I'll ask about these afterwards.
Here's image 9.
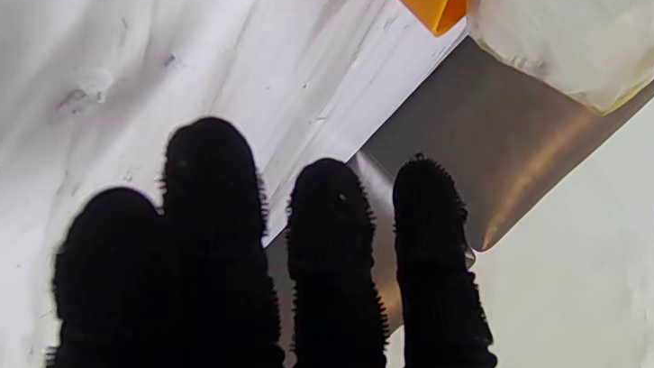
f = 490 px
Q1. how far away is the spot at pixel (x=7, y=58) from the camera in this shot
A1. The distance between the lens and the spot at pixel (x=7, y=58) is 135 millimeters.

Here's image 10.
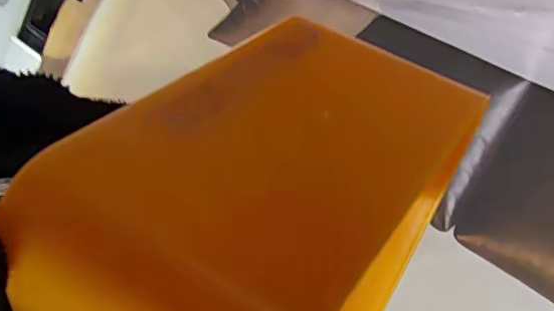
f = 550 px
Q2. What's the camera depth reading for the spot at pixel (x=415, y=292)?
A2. From the lens, the spot at pixel (x=415, y=292) is about 577 millimeters away.

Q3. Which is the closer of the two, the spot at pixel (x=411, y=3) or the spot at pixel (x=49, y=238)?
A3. When the spot at pixel (x=411, y=3) and the spot at pixel (x=49, y=238) are compared by distance to the camera, the closer is the spot at pixel (x=49, y=238).

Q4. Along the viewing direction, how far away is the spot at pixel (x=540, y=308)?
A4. The range from the camera to the spot at pixel (x=540, y=308) is 501 millimeters.

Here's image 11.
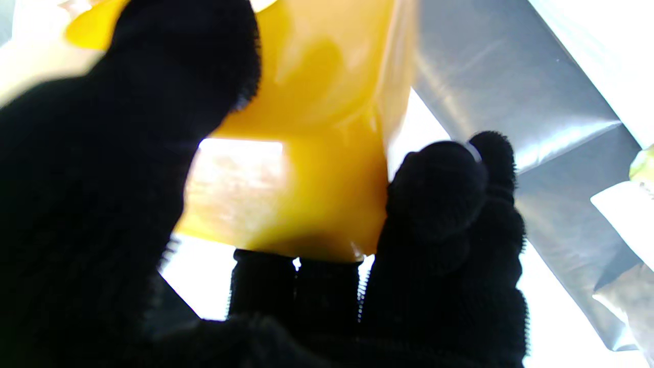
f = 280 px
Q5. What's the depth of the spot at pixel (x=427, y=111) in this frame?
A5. Relative to the camera, the spot at pixel (x=427, y=111) sits at a depth of 473 millimeters.

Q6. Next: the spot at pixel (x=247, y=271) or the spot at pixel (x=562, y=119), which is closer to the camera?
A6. The spot at pixel (x=247, y=271) and the spot at pixel (x=562, y=119) differ in depth, and the closer of them is the spot at pixel (x=247, y=271).

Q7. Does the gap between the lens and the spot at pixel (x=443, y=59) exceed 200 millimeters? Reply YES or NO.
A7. YES

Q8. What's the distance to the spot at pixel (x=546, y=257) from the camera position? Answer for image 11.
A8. The spot at pixel (x=546, y=257) has a depth from the camera of 494 millimeters.

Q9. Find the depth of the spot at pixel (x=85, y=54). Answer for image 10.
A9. The spot at pixel (x=85, y=54) is at a depth of 966 millimeters.

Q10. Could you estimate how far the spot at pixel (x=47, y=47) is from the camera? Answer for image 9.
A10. The scene depth at the spot at pixel (x=47, y=47) is 142 millimeters.

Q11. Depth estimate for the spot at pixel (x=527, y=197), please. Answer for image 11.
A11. The image puts the spot at pixel (x=527, y=197) at a depth of 465 millimeters.

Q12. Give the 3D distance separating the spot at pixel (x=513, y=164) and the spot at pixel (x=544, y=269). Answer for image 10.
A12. The spot at pixel (x=513, y=164) and the spot at pixel (x=544, y=269) are 113 millimeters apart.

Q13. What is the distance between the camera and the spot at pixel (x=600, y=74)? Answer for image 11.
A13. Measured from the camera, the spot at pixel (x=600, y=74) is 338 millimeters away.

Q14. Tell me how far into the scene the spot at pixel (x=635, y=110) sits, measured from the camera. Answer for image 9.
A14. Relative to the camera, the spot at pixel (x=635, y=110) sits at a depth of 505 millimeters.

